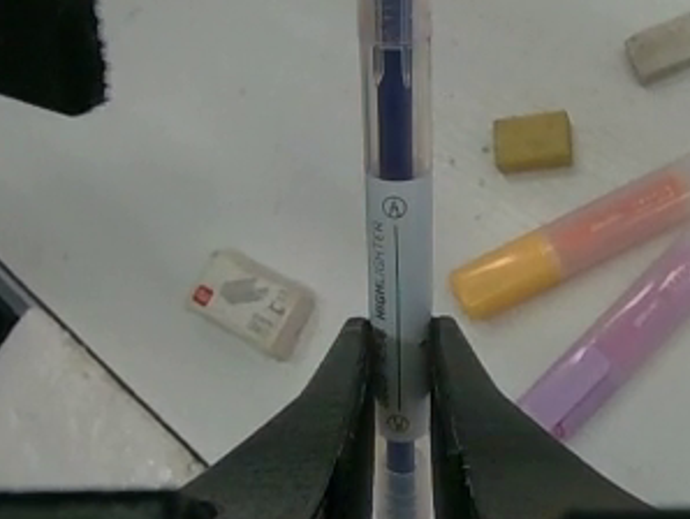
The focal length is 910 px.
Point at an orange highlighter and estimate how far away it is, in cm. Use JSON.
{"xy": [591, 237], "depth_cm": 36.9}
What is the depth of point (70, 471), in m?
0.423
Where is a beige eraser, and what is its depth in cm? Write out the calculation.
Pixel: (531, 140)
Edge pixels: (494, 147), (570, 137)
Size in the image = sqrt((570 - 494)^2 + (147 - 137)^2) = 77 px
Physical size: about 3.3 cm
Depth = focal length * physical size / size in the image = 910 * 3.3 / 77 = 39.0 cm
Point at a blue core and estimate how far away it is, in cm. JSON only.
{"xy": [390, 33], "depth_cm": 11.6}
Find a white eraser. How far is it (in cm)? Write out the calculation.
Pixel: (255, 302)
Edge pixels: (200, 276), (301, 329)
Size in the image = sqrt((301 - 200)^2 + (329 - 276)^2) = 114 px
Physical size: about 5.4 cm
Depth = focal length * physical size / size in the image = 910 * 5.4 / 114 = 43.1 cm
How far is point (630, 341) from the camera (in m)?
0.355
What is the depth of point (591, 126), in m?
0.398
